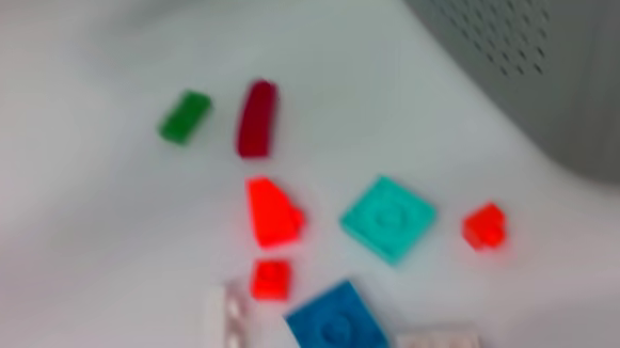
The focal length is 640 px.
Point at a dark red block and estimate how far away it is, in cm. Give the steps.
Position in the image: (256, 117)
Edges: (240, 117), (273, 121)
Apparent size = √((273 − 240)² + (121 − 117)²) = 33 px
Actual size ≈ 1.8 cm
Depth = focal length × actual size ÷ apparent size = 640 × 1.8 ÷ 33 = 34.9 cm
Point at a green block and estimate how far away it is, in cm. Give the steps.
Position in the image: (185, 117)
Edges: (168, 140), (202, 94)
Apparent size = √((202 − 168)² + (140 − 94)²) = 57 px
Actual size ≈ 3.3 cm
Depth = focal length × actual size ÷ apparent size = 640 × 3.3 ÷ 57 = 37.1 cm
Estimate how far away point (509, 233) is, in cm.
28.5
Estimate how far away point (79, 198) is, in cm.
34.9
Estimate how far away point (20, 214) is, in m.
0.35
